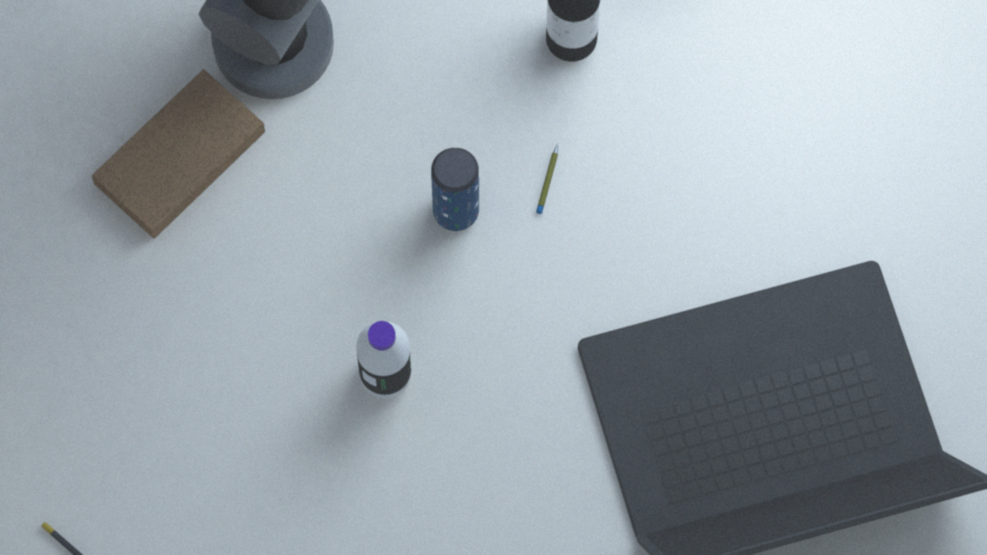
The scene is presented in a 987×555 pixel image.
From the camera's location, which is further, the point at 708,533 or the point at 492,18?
the point at 492,18

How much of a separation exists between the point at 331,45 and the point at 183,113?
0.618 ft

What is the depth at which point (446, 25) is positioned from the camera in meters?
3.898

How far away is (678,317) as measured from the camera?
376.8 centimetres

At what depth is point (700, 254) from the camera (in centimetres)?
380.6

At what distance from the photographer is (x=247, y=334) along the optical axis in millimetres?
3774

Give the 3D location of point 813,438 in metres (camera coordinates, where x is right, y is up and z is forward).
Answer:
(0.355, -0.178, 3.721)

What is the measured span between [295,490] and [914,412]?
2.275 ft

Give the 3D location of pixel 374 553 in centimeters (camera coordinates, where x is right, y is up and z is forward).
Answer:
(-13.1, -30.4, 369.1)

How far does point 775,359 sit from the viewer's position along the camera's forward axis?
12.310 ft

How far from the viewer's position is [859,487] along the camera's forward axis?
3.634 meters

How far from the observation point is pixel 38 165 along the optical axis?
3840 millimetres

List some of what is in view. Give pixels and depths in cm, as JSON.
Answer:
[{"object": "can", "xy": [455, 189], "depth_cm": 369.0}, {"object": "laptop", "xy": [769, 418], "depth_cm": 372.9}]

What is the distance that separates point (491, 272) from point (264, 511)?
37.6 cm

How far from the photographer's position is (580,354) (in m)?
3.756

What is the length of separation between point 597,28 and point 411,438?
1.719 ft
